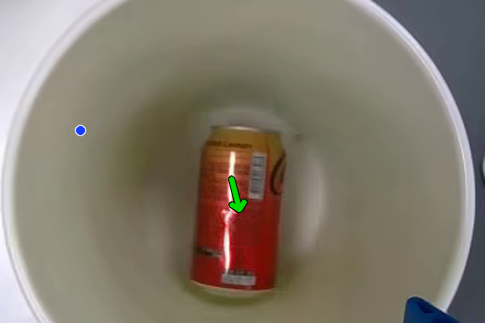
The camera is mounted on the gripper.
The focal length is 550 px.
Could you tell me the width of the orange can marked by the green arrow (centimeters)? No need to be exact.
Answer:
6 cm
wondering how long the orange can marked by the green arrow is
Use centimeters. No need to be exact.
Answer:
12 cm
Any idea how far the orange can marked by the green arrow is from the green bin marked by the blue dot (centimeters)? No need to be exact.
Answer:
13 cm
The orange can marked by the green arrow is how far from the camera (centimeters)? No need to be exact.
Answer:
39 cm
